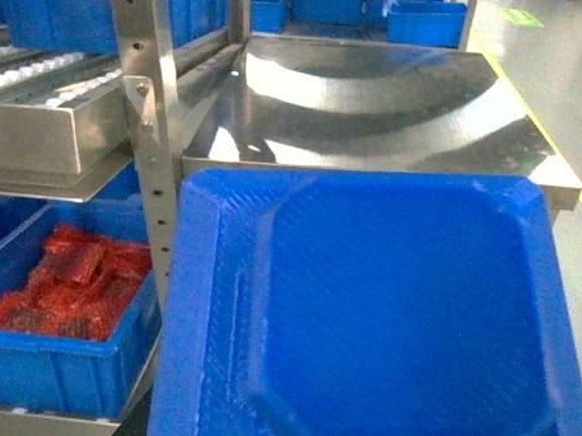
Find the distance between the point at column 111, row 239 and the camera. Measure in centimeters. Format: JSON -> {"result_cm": 119.6}
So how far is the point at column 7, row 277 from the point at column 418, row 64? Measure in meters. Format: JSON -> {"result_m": 0.972}
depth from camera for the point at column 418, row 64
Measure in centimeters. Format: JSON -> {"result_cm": 113.5}
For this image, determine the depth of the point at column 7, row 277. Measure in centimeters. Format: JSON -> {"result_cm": 103.1}
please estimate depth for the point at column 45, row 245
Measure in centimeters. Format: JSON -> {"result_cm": 116.2}
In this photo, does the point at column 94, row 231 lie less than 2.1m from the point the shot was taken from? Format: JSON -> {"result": true}
